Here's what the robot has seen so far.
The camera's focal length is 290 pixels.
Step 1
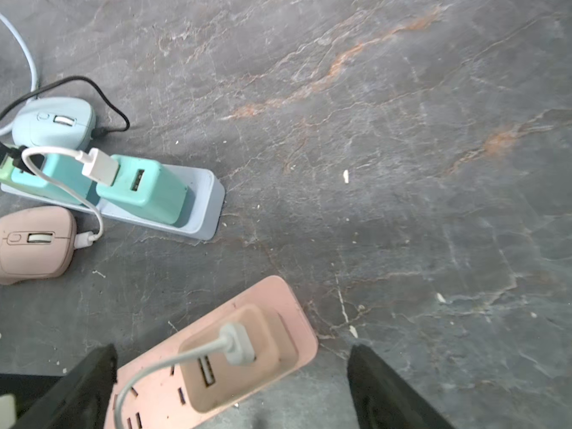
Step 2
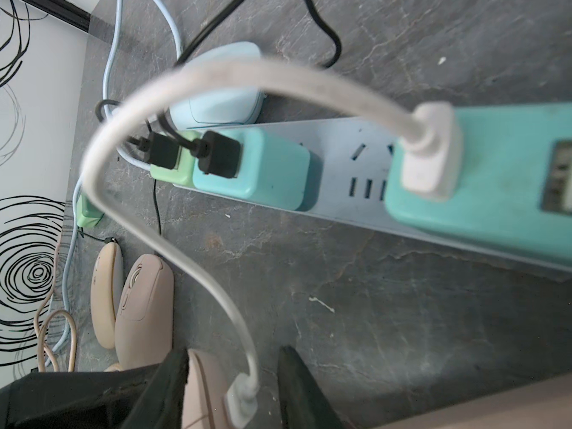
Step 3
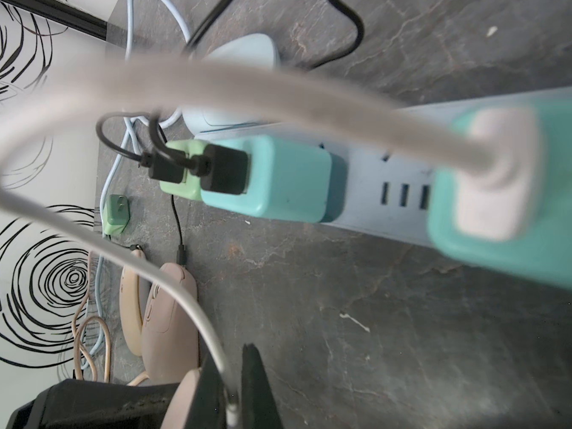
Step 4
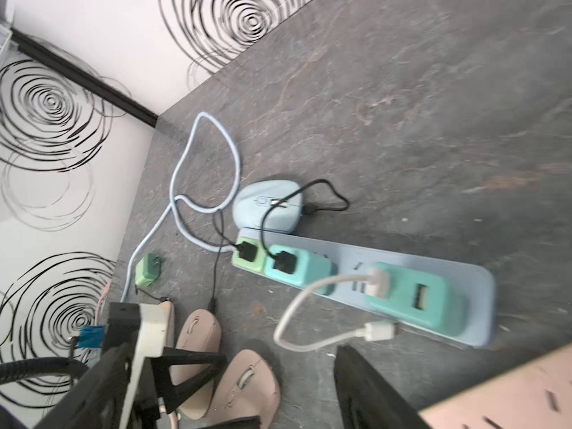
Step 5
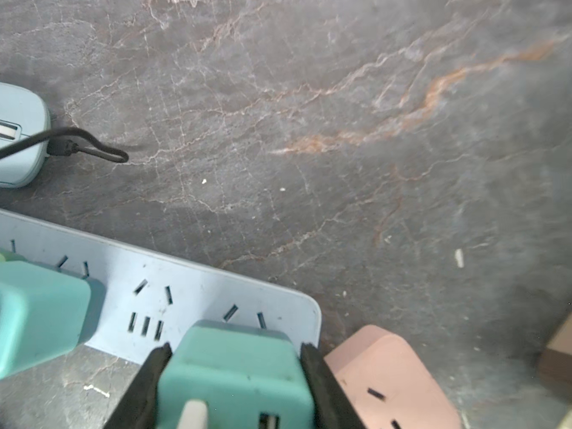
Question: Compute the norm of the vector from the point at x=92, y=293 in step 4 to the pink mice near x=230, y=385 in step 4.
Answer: Approx. 55.6 cm.

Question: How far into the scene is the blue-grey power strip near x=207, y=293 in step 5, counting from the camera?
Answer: Approx. 12.0 cm.

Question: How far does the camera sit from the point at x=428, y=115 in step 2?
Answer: Approx. 5.3 cm.

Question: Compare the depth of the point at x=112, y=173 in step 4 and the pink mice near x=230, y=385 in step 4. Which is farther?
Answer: The point at x=112, y=173 in step 4.

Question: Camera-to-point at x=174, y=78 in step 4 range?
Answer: Approx. 65.4 cm.

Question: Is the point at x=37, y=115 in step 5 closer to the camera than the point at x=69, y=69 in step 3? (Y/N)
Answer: Y.

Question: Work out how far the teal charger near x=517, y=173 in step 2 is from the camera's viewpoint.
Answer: Approx. 6.2 cm.

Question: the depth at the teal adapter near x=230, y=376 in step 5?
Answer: Approx. 7.4 cm.

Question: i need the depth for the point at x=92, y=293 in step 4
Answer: Approx. 63.9 cm.

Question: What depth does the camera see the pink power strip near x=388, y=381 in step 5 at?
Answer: Approx. 13.5 cm.

